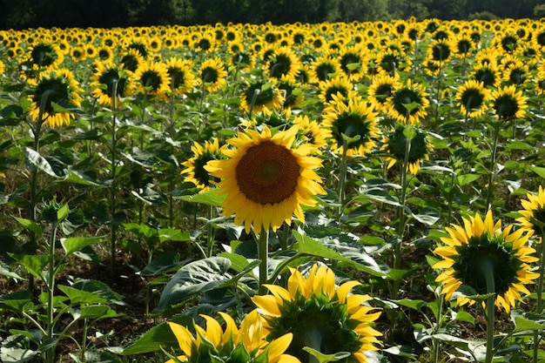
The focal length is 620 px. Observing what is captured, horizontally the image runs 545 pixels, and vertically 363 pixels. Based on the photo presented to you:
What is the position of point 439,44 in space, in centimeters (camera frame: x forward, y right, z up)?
(681, 184, 151)

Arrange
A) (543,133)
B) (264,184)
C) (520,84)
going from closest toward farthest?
(264,184) < (543,133) < (520,84)

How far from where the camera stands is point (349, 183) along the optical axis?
3.52 m

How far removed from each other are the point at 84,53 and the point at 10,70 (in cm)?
106

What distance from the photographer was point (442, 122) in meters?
5.79

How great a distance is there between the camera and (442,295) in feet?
7.80

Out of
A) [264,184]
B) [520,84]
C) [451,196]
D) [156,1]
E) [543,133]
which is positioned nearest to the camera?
[264,184]

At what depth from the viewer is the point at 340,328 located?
1.09m

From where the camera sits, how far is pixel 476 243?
1636 mm

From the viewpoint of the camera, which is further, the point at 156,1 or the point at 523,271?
the point at 156,1

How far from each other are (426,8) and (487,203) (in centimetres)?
4128

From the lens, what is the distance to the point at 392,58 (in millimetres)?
5855

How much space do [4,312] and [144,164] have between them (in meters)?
1.08

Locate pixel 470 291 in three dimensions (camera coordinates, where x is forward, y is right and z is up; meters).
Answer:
(1.71, 0.55, -0.30)

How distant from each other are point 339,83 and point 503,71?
2.82 metres

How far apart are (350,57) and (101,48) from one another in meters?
3.64

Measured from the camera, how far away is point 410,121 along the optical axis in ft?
13.0

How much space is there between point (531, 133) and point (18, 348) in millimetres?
3891

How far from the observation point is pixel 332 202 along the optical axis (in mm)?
1821

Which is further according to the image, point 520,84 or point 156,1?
point 156,1

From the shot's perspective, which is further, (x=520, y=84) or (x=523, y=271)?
(x=520, y=84)

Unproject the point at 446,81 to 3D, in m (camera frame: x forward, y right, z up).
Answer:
(7.01, 1.97, 1.14)

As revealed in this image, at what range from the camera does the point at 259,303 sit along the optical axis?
43.9 inches
